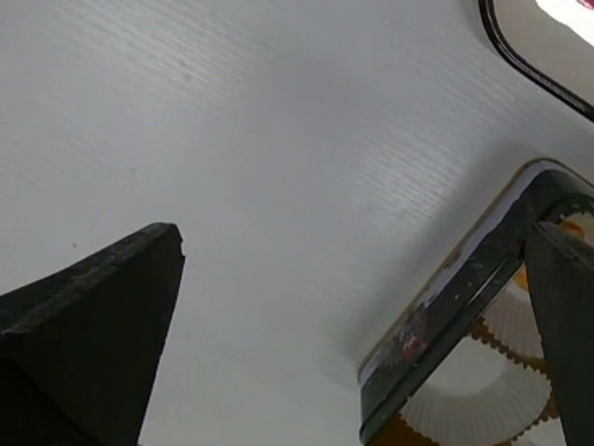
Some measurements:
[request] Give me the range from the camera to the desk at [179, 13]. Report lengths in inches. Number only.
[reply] 11.0
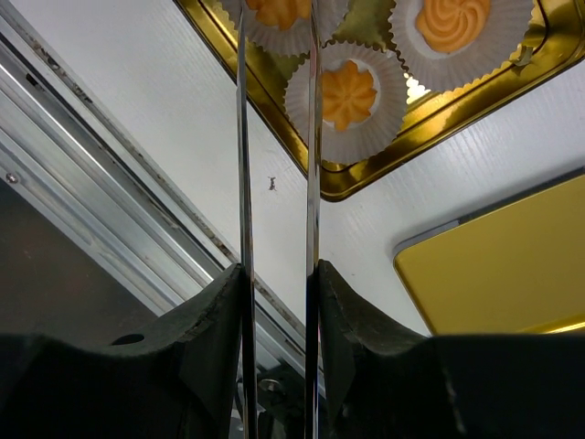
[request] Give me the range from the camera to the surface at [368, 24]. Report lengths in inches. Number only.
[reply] 8.7
